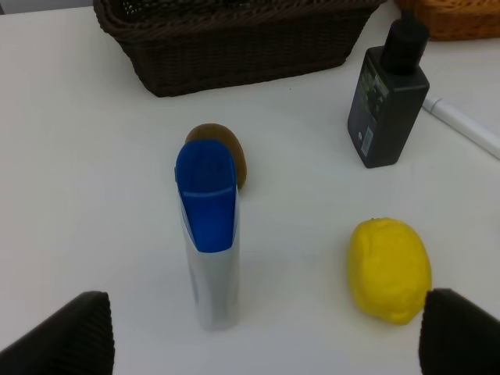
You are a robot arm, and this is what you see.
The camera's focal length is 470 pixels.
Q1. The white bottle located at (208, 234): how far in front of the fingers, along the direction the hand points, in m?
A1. 0.128 m.

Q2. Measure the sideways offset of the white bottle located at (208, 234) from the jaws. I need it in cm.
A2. Left: 2.8 cm.

